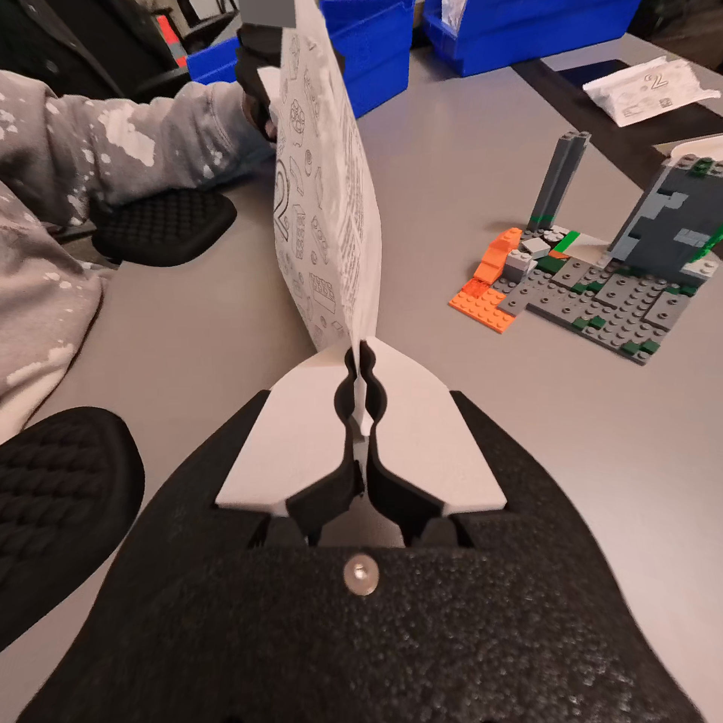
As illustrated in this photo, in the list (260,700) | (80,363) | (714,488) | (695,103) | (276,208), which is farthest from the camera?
(695,103)

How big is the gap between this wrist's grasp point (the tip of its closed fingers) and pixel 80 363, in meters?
0.29

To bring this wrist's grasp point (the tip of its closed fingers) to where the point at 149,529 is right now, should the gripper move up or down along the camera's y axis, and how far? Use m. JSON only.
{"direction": "down", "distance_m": 0.041}

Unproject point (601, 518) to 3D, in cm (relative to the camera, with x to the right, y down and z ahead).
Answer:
(12.4, 8.1, 15.7)

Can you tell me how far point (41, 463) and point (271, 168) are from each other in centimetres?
42.6

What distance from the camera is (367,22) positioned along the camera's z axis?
40.3cm

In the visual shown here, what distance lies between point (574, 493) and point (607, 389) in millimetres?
72

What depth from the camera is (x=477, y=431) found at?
0.08 metres

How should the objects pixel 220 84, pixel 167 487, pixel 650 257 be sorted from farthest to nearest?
1. pixel 220 84
2. pixel 650 257
3. pixel 167 487

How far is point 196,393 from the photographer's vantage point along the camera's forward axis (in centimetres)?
24.1

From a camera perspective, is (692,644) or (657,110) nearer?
(692,644)

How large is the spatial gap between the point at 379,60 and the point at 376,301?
525 mm

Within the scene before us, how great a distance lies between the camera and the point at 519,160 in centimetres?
34.9

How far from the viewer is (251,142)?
0.36 metres

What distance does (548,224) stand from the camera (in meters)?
0.27

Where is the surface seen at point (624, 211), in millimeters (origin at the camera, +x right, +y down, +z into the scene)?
(240, -138, 278)

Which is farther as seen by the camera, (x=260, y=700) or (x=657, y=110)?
(x=657, y=110)

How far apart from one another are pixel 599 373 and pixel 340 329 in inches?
7.23

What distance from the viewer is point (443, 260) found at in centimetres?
28.0

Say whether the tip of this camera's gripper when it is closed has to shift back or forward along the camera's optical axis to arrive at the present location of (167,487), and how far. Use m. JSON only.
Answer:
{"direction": "back", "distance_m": 0.077}

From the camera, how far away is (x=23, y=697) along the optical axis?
0.15m

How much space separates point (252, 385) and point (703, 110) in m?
0.58

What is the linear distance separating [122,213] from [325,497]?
49.4 cm

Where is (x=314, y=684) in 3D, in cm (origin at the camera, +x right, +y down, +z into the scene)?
(-0.6, 4.2, 3.9)

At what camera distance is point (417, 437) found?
7.9 cm

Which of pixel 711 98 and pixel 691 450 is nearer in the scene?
pixel 691 450

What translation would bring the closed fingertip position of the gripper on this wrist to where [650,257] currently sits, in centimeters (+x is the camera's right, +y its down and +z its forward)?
(21.3, -6.8, 8.0)
